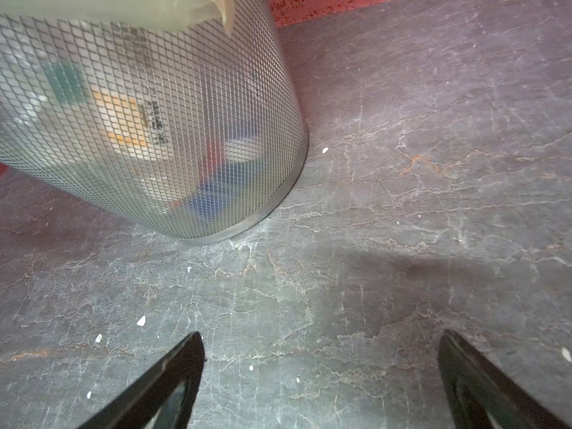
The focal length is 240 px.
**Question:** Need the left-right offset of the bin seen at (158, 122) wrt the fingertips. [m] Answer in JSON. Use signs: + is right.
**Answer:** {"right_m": -0.091}

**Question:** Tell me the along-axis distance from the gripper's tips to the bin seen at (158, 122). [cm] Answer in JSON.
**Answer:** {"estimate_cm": 8.6}

